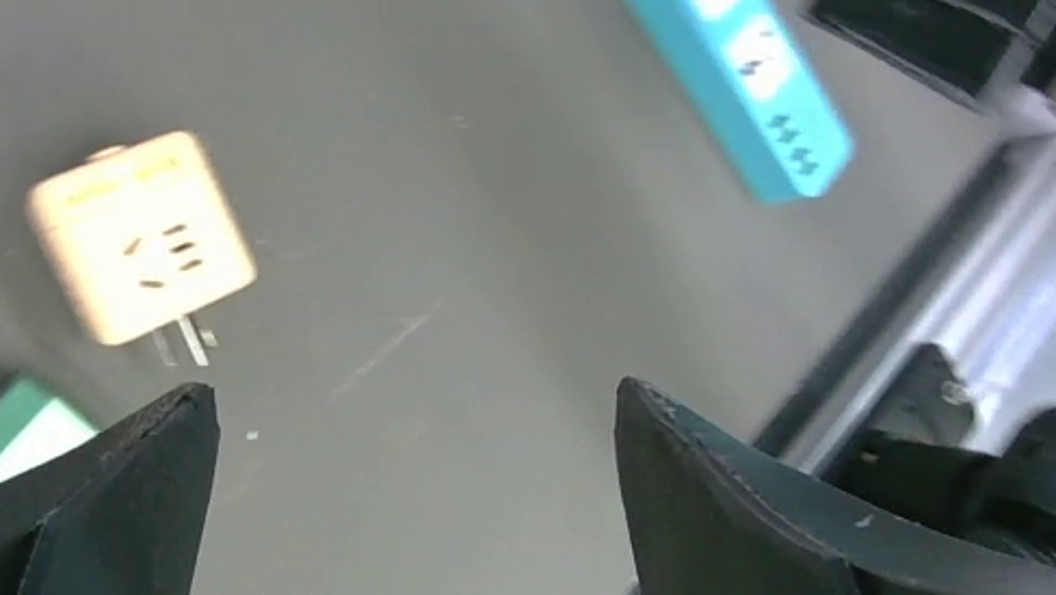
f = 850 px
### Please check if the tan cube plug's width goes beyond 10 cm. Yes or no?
no

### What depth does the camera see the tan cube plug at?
roughly 27.5 cm

